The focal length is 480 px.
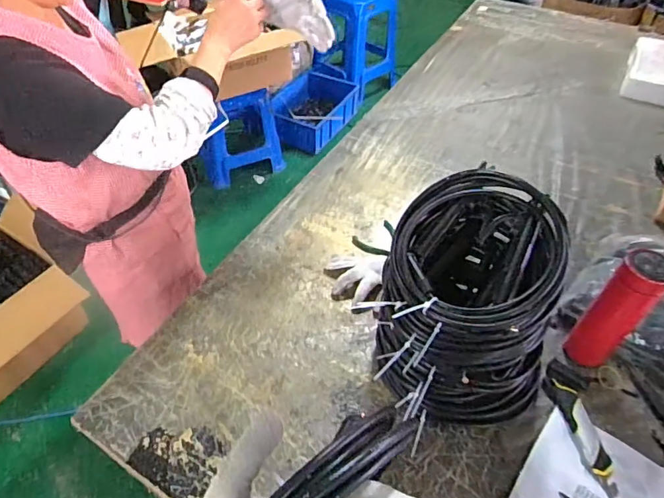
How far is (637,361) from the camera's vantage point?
0.882 metres

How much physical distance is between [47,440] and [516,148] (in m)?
1.624

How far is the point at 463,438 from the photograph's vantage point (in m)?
0.776

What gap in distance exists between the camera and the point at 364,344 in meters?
0.879

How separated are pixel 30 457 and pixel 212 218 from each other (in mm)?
1245

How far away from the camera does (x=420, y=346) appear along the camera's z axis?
2.261 feet

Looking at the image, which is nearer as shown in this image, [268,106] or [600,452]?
[600,452]

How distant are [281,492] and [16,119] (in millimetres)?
669

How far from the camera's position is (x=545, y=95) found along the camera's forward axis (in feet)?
4.814

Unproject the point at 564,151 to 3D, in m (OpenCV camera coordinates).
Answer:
(0.585, -0.250, 1.300)

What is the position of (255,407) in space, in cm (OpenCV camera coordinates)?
(-12.9, 26.0, 78.8)

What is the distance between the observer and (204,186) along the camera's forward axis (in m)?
2.269

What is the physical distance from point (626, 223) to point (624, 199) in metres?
0.076

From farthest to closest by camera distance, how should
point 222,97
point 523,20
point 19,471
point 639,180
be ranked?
point 222,97 → point 523,20 → point 19,471 → point 639,180

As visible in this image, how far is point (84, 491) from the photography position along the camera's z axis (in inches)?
52.66

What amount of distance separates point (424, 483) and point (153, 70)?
164.3 cm

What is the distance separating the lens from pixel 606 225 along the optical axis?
115.1 cm

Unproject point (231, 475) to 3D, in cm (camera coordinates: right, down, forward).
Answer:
(-7.0, 15.4, 32.5)

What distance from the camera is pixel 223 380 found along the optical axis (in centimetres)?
81.6

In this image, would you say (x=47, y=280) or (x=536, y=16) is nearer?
(x=47, y=280)

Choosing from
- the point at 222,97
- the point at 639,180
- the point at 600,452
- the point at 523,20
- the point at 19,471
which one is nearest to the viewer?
the point at 600,452

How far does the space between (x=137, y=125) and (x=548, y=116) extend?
1.166m

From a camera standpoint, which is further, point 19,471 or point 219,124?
point 219,124
